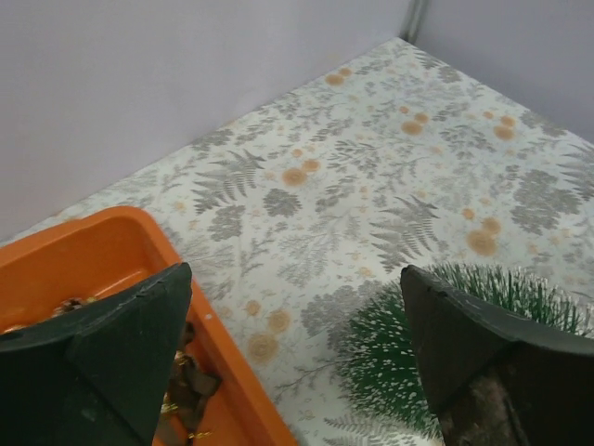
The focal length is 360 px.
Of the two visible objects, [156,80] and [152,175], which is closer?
[156,80]

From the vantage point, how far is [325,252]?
53.5 cm

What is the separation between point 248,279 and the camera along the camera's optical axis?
19.88 inches

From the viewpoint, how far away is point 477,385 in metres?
0.085

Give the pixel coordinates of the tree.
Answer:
[385, 362]

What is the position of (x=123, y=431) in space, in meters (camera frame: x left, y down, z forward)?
(0.046, 0.054, 0.094)

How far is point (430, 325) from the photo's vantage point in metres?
0.115

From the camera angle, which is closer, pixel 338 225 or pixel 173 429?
pixel 173 429

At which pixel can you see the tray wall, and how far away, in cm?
[232, 372], 33.5 cm

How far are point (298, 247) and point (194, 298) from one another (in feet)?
0.659

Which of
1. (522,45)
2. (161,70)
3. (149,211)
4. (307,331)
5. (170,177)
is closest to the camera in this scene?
(307,331)

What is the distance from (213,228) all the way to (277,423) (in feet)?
1.018

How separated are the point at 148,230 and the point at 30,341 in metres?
0.367

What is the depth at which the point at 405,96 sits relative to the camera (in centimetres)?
75.3

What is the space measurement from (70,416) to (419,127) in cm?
72.3

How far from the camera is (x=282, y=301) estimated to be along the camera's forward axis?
0.488m

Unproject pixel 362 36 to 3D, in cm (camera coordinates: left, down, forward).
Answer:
(-14.1, -41.6, 78.9)

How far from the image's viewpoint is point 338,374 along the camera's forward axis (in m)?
0.438

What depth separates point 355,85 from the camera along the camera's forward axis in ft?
2.509
